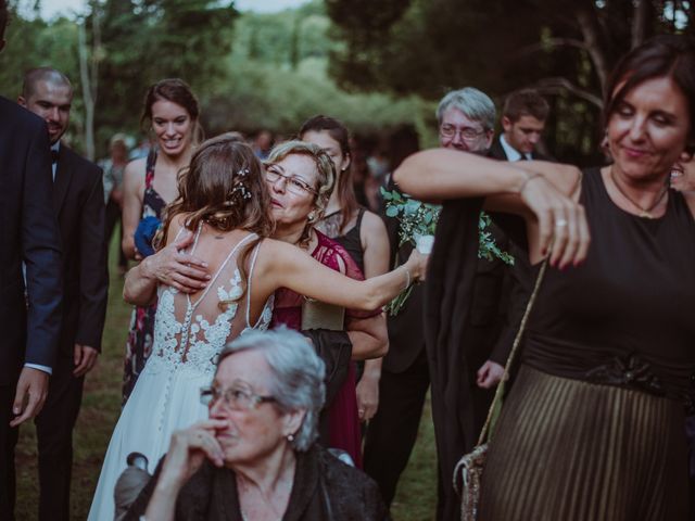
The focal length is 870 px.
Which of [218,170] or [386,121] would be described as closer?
[218,170]

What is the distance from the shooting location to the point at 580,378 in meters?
2.37

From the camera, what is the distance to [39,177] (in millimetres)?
3186

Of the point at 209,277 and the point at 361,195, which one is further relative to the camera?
the point at 361,195

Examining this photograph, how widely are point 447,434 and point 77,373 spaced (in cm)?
252

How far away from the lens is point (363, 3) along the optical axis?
74.0 feet

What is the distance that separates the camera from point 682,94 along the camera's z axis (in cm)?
230

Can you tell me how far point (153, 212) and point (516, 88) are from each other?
1384cm

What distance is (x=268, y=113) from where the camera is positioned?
142ft

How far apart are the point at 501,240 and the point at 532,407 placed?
88.8 inches

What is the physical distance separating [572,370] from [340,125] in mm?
2740

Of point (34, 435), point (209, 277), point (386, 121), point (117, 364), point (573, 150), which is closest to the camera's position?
point (209, 277)

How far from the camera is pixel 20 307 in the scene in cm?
327

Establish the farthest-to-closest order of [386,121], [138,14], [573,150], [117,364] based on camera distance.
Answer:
[386,121], [138,14], [573,150], [117,364]

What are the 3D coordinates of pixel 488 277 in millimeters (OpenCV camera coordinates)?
(782, 94, 4852)

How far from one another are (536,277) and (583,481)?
1.86 feet

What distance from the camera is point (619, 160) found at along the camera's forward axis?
2.39 metres

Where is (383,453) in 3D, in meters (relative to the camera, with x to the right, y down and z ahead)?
(0.20, 1.08, 4.89)

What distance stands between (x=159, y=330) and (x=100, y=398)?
473 cm

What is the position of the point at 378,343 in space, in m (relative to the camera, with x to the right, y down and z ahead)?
(0.13, 0.35, 3.64)

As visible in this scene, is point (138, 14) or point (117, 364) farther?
point (138, 14)

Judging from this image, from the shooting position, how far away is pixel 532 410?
242cm

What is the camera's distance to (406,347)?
4727 mm
